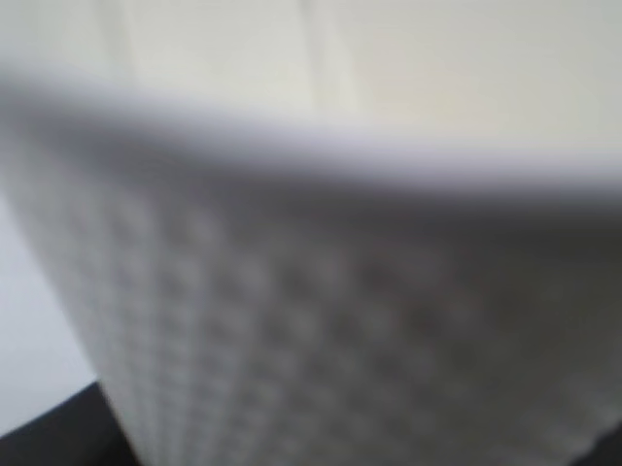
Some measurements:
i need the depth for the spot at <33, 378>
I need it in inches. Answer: Depth: 9.9in.
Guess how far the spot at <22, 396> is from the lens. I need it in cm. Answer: Looks like 24.2cm.
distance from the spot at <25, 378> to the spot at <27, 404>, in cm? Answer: I'd say 1.9cm.
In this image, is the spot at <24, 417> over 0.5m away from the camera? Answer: no
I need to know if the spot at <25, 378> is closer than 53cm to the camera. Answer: yes
